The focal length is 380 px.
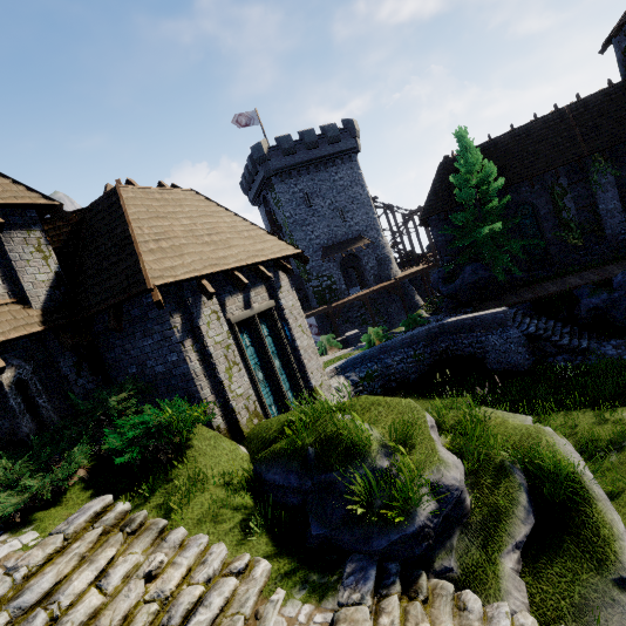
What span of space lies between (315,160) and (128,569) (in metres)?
38.5

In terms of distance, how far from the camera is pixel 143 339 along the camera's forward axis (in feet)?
30.5

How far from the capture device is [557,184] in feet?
72.0

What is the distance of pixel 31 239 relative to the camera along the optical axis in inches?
368

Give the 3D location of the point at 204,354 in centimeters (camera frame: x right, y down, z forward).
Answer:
(-271, 104, 936)

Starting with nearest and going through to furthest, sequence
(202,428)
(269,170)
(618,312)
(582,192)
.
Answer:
(202,428) < (618,312) < (582,192) < (269,170)

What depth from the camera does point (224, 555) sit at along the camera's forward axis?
5.80 m

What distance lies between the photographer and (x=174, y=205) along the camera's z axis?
11431 mm

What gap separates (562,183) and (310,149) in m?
23.7

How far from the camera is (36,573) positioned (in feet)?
16.8

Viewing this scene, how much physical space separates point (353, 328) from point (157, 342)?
102 ft

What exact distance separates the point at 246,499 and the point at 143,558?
2.07 metres

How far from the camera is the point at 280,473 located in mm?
7142

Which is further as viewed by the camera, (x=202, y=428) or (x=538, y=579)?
(x=202, y=428)

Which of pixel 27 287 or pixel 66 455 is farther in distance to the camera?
pixel 27 287

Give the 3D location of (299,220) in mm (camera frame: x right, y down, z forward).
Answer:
(-1392, -9362, 38379)

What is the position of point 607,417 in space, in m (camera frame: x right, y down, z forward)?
(8.69, 3.09, 10.96)

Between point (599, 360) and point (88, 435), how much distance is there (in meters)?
17.2

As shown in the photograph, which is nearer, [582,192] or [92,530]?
[92,530]

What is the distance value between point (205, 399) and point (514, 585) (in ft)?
22.7

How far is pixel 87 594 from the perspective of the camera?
4.96 meters

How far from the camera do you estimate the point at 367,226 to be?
40.6 meters

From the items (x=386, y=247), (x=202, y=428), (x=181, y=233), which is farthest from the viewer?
(x=386, y=247)
